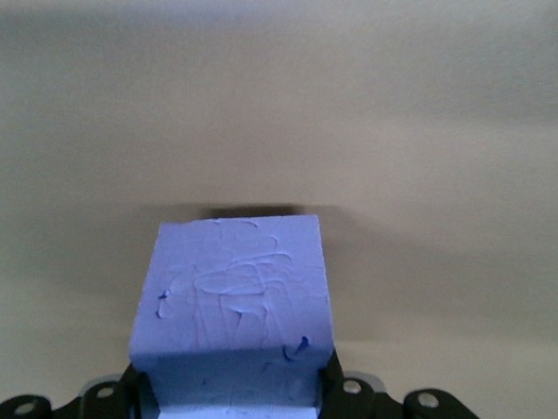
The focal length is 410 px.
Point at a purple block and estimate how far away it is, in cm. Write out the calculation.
Location: (233, 338)
Edges: (132, 333), (330, 325)
Size in the image = √((330 - 132)² + (333 - 325)²) = 198 px
True size ≈ 6.1 cm
Depth = focal length × true size / size in the image = 410 × 6.1 / 198 = 12.6 cm
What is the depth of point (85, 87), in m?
0.163
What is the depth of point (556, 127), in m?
0.152
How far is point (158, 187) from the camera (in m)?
0.182
